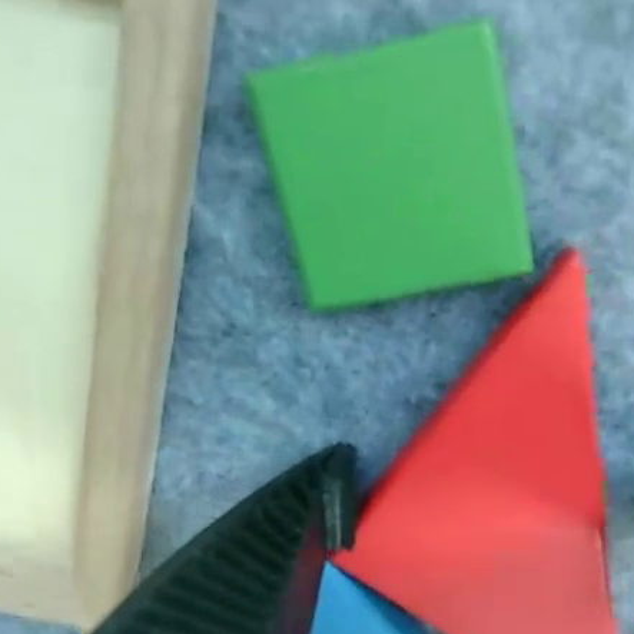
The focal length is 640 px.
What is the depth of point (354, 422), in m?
0.115
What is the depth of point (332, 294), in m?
0.098
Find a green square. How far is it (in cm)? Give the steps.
Location: (389, 136)
Endpoints: (370, 51), (423, 291)
Size in pixels = √((423 - 370)² + (291 - 51)²) = 246 px
Real size ≈ 3.4 cm
Depth = focal length · real size / size in pixels = 640 · 3.4 / 246 = 8.8 cm
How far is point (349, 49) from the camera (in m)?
0.096
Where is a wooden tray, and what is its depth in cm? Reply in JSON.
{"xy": [59, 156], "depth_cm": 10.0}
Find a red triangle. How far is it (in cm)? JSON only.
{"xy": [480, 533], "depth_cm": 10.9}
